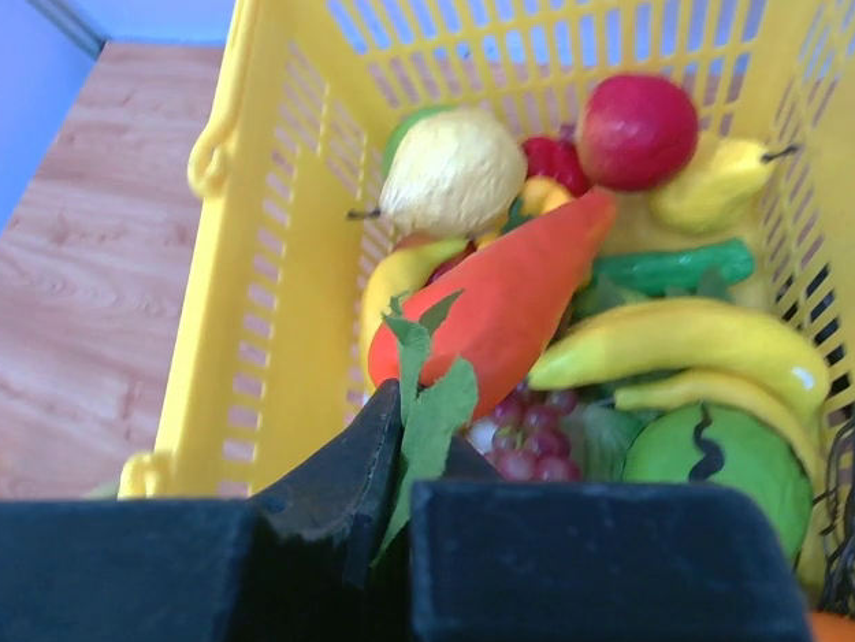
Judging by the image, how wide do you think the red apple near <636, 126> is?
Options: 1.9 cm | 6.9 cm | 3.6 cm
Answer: 6.9 cm
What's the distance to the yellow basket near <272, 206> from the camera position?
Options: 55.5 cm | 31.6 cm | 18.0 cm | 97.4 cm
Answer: 31.6 cm
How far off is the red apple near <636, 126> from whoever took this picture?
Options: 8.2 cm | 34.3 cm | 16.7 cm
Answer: 34.3 cm
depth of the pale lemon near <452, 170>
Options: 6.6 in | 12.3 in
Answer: 12.3 in
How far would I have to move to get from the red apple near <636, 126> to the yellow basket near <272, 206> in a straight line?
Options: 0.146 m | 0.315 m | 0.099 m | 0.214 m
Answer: 0.214 m
